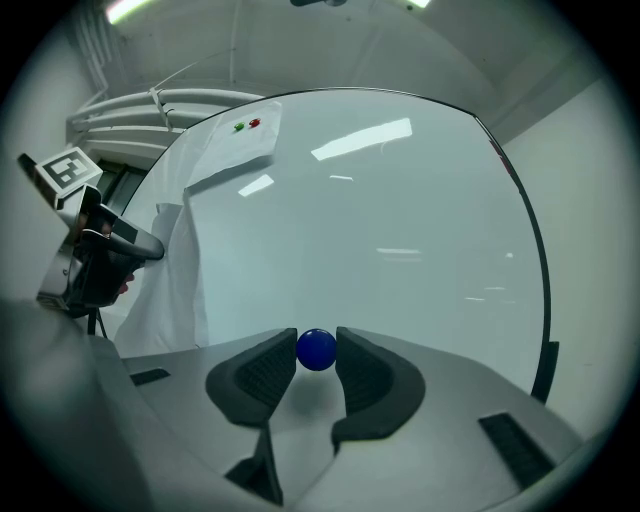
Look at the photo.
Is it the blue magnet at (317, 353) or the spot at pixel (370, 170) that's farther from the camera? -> The spot at pixel (370, 170).
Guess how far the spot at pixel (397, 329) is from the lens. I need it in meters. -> Approximately 0.110m.
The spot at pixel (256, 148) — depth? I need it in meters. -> Approximately 0.222m.
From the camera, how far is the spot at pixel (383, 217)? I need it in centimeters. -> Approximately 14.8cm.
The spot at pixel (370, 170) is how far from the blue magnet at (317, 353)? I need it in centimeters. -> Approximately 20.5cm.
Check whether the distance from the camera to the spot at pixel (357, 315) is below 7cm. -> No.
